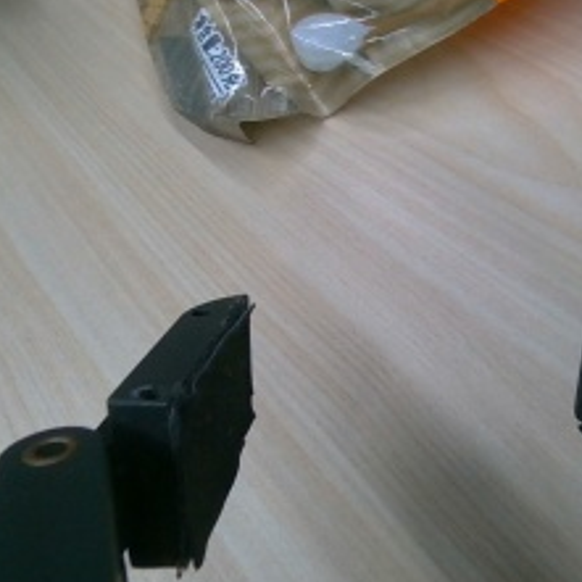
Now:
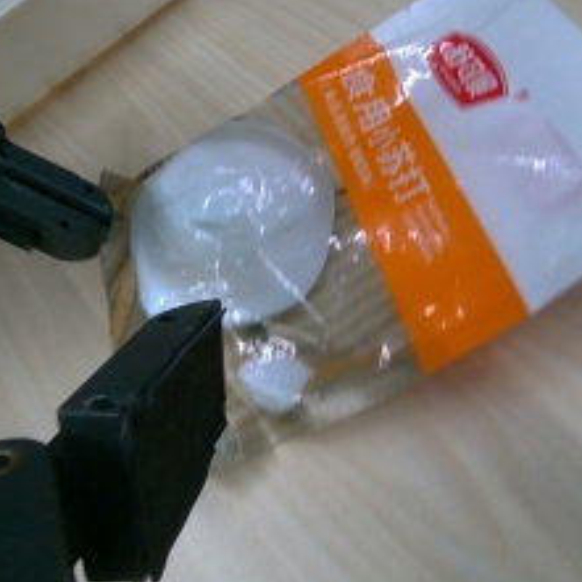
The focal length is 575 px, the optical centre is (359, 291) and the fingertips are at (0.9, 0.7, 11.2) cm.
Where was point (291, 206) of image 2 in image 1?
out of view
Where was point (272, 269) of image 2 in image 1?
out of view
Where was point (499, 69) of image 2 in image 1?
out of view
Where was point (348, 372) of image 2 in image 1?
[412, 22]
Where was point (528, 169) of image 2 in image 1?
out of view
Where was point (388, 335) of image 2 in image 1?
out of view
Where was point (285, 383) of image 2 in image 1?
[342, 43]
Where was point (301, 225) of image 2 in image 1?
out of view
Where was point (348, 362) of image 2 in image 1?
[411, 14]
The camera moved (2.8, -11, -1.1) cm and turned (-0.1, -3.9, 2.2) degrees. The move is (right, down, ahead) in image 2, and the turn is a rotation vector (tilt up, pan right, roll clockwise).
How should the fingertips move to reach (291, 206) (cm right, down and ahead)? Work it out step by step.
Same point in image 1: out of view, so can't triangulate
Estimated depth ≈ 20.3 cm
Right of the camera = (x − centre x) × depth / focal length = (291 − 359) × 20.3 / 575 = -2.4 cm
Down from the camera = (y − centre y) × depth / focal length = (206 − 291) × 20.3 / 575 = -3.0 cm
Offset = (right, down, depth) − fingertips = (-2.4, -3.0, 20.3) − (0.9, 0.7, 11.2) = (-3.3, -3.7, 9.1) cm
Between the fingers? no
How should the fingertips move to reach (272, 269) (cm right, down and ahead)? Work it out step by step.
Same point in image 1: out of view, so can't triangulate
Estimated depth ≈ 19.9 cm
Right of the camera = (x − centre x) × depth / focal length = (272 − 359) × 19.9 / 575 = -3.0 cm
Down from the camera = (y − centre y) × depth / focal length = (269 − 291) × 19.9 / 575 = -0.8 cm
Offset = (right, down, depth) − fingertips = (-3.0, -0.8, 19.9) − (0.9, 0.7, 11.2) = (-3.9, -1.5, 8.7) cm
Between the fingers? no
